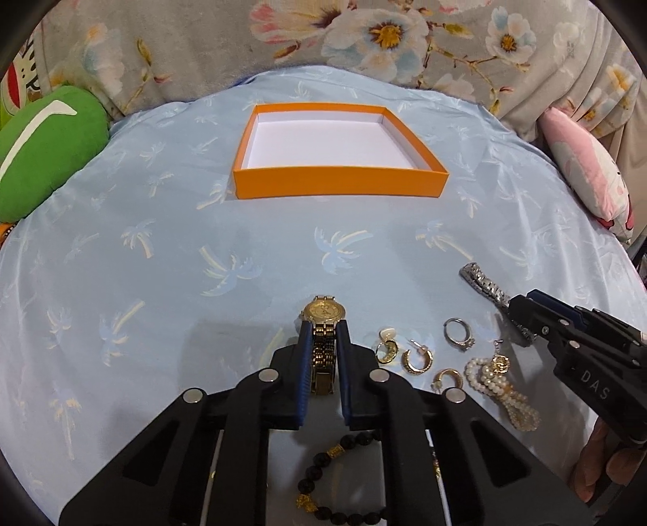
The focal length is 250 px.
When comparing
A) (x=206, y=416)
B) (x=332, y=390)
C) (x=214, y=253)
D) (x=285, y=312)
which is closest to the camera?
(x=206, y=416)

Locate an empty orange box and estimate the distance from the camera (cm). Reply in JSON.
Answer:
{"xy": [339, 184], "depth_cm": 21.3}

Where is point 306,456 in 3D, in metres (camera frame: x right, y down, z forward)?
(-0.008, 0.093, 0.093)

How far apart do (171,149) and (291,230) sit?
23.5 cm

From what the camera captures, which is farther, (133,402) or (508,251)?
(508,251)

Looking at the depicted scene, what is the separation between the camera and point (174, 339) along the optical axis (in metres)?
0.12

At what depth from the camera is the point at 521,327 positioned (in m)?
0.14

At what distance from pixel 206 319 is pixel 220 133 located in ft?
0.92

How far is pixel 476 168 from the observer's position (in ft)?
1.00

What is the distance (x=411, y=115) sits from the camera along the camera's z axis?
36.0 cm

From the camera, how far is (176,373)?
0.11 metres

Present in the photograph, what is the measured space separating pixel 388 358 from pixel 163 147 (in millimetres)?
366

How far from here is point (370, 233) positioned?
0.19m

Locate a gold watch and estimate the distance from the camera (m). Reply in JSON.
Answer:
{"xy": [323, 313], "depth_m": 0.133}

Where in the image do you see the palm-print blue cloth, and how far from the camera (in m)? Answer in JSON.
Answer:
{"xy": [201, 263], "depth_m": 0.163}

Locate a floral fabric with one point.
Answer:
(323, 36)

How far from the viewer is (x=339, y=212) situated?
207mm

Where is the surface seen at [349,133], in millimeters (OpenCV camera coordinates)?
(36, -183, 318)

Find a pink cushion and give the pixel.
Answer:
(586, 170)

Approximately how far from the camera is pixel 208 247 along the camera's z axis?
0.565 feet

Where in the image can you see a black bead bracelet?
[323,477]

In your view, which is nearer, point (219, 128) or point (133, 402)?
point (133, 402)

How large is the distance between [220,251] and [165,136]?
0.888 ft
